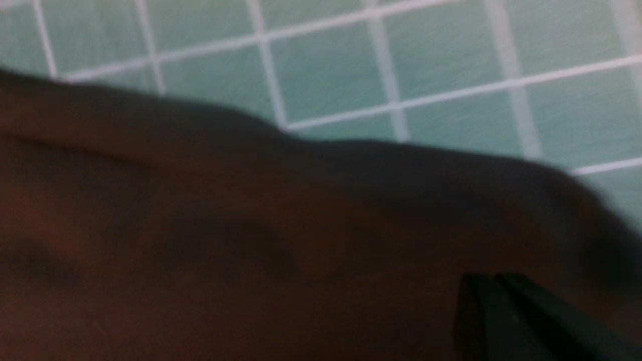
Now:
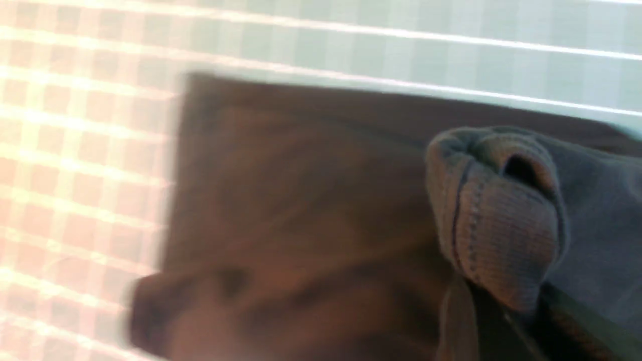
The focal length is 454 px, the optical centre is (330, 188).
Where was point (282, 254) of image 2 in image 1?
out of view
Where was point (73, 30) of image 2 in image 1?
out of view
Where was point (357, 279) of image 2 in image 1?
out of view
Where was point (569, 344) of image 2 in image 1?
on the gripper
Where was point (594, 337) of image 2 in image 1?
on the gripper
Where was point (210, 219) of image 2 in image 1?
out of view
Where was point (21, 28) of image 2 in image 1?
out of view
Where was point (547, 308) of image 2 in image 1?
on the gripper
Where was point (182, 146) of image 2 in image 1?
out of view
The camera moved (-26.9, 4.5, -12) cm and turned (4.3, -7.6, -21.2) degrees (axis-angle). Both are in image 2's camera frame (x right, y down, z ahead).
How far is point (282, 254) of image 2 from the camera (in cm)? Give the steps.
Match in image 1: out of view, so can't triangulate
Depth ≈ 35.1 cm
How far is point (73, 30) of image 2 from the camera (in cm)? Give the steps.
Match in image 1: out of view, so can't triangulate
Depth ≈ 44.1 cm
